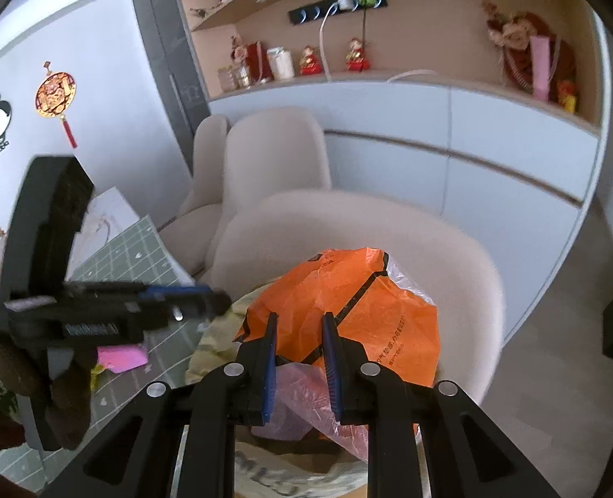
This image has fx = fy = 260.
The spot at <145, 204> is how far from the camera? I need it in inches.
Approx. 75.1 inches
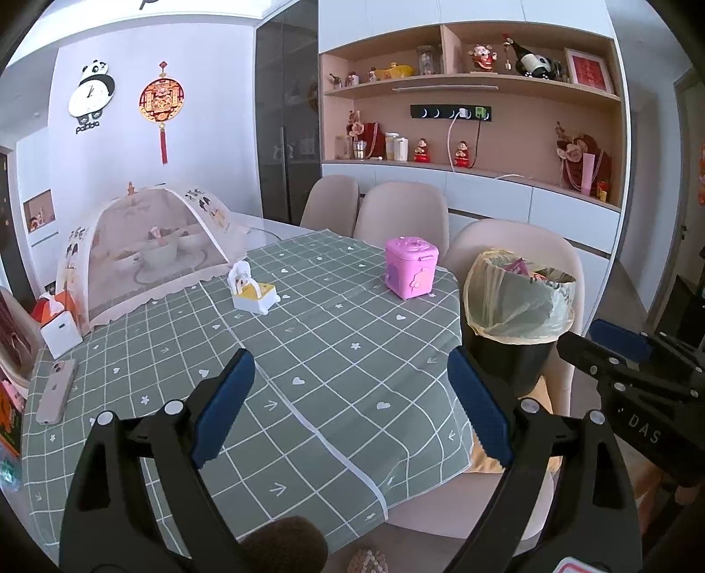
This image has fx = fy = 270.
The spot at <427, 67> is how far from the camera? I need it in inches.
Approx. 43.3 inches
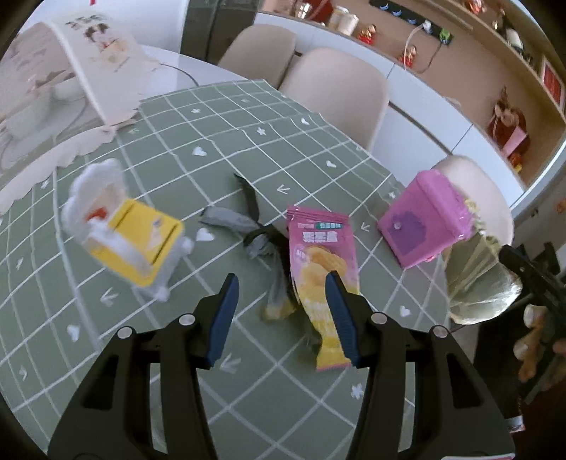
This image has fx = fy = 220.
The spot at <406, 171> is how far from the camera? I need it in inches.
Approx. 34.9 inches
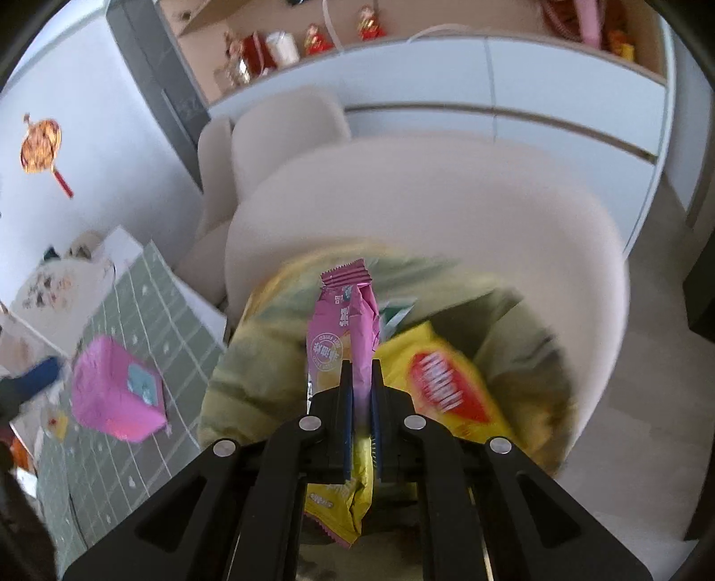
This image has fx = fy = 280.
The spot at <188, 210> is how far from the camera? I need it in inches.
Approx. 72.0 inches
